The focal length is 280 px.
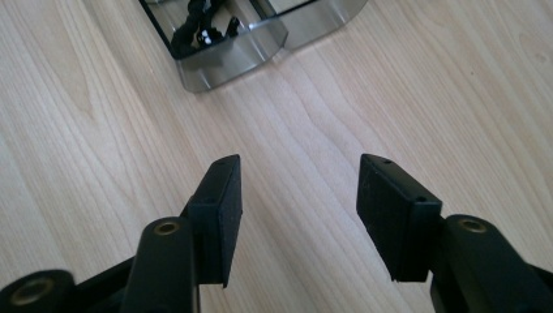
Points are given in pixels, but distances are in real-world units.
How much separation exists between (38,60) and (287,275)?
0.569 ft

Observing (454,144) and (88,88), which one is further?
(454,144)

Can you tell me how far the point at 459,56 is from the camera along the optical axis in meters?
0.203

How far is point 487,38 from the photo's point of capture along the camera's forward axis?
212 millimetres

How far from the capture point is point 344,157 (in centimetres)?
17.1

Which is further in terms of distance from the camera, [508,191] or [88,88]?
[508,191]

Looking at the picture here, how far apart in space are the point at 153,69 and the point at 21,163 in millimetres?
79

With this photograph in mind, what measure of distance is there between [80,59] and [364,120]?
0.545 ft

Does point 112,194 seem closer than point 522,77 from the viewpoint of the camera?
Yes

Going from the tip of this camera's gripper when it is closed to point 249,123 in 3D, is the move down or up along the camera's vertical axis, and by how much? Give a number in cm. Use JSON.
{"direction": "up", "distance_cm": 2.8}

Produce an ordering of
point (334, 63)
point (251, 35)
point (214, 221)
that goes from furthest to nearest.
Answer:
point (334, 63), point (251, 35), point (214, 221)

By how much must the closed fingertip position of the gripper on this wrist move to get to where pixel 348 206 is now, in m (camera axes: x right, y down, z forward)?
(0.034, 0.021, 0.053)

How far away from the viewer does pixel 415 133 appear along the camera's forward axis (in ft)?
0.603

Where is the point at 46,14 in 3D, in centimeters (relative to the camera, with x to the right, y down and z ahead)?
(-12.4, -7.7, 15.2)

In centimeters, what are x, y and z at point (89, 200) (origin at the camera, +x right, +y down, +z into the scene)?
(-9.2, 2.1, 14.0)

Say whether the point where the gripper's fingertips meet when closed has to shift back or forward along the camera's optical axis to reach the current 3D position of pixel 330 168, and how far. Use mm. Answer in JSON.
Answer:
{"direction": "forward", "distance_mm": 55}

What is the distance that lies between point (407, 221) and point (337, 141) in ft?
0.343

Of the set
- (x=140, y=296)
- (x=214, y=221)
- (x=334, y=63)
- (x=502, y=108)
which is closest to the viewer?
(x=140, y=296)

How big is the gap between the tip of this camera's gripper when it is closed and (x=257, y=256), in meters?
0.061

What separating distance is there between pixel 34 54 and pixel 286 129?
13.9cm

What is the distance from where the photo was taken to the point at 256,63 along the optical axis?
0.162 m

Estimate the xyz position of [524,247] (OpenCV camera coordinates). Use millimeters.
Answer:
(165, 59, 185)

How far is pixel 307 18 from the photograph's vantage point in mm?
146

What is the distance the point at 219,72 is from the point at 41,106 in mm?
93

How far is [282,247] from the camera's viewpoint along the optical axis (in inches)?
6.06

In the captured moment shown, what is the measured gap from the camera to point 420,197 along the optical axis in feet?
0.231

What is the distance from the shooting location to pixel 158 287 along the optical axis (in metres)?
0.051
